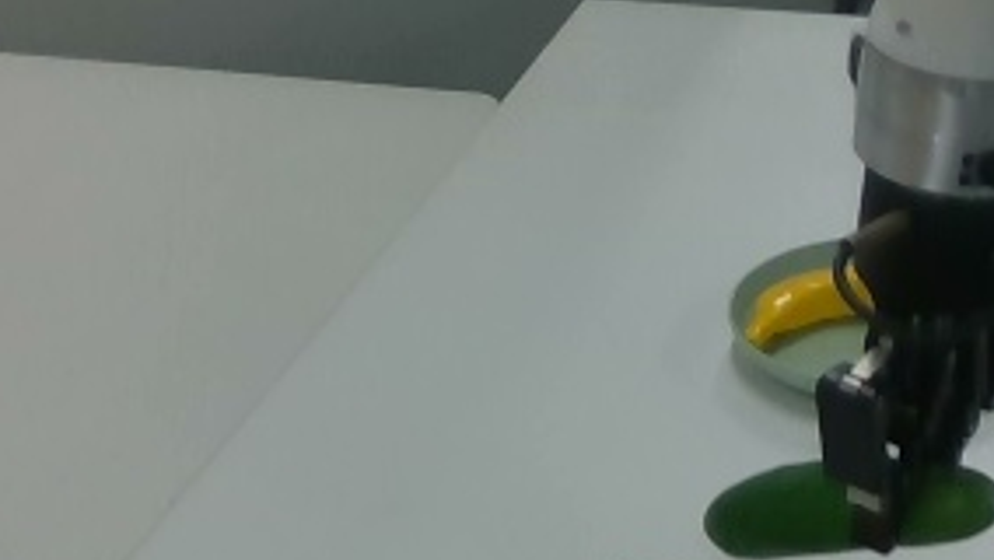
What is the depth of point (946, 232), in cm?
85.5
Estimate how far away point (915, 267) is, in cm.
86.9
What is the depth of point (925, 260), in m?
0.864
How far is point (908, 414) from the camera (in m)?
0.915
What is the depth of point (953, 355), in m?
0.903
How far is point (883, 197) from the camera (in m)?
0.865
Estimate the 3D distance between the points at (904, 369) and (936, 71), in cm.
13.3
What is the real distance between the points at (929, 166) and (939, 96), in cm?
2.9
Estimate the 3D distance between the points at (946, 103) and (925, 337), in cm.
11.2
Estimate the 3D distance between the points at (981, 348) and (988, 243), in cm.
7.4
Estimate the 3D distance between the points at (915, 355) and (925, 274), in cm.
4.0
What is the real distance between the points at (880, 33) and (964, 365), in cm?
16.6
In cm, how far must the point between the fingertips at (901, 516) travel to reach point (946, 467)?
3.0
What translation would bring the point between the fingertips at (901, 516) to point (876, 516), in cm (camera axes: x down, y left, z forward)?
0.1, 1.8, -3.6
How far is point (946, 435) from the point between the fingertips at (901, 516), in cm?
4.2
